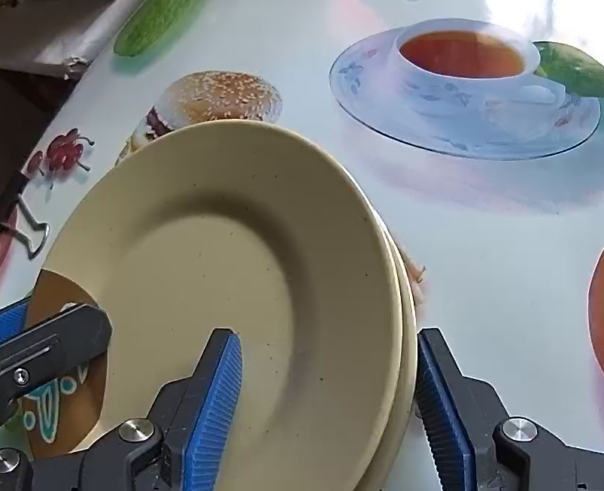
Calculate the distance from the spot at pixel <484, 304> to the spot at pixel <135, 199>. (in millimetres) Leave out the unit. 125
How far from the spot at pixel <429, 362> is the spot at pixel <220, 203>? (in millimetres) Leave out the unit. 83
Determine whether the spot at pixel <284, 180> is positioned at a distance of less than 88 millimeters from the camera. no
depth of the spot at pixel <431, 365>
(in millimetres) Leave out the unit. 101
